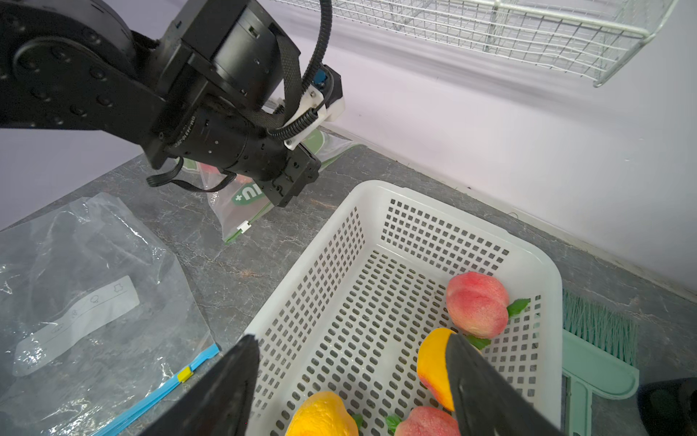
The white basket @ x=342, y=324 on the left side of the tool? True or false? True
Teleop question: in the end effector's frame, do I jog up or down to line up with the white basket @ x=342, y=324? Down
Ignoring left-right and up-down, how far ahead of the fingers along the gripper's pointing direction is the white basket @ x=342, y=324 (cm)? Approx. 17.6 centimetres
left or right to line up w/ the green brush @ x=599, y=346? Right
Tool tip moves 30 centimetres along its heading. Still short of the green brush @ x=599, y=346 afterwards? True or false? False
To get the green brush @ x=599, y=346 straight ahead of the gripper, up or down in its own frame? Down
